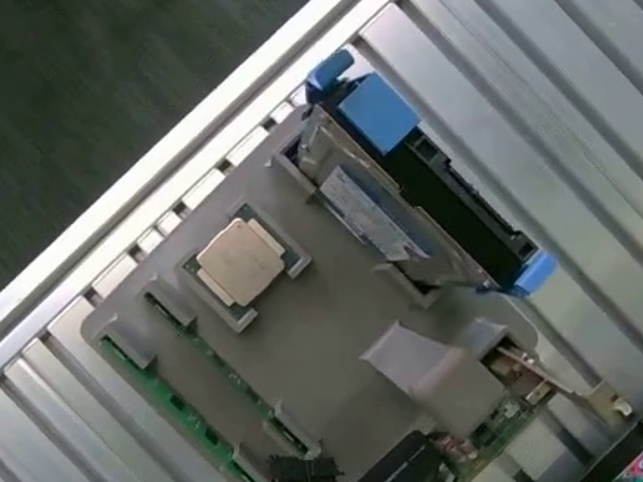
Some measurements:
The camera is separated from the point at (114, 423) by 35.9 centimetres.
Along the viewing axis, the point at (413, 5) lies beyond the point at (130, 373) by 5.6 centimetres.
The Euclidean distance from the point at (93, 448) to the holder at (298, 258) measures 18.0 centimetres.
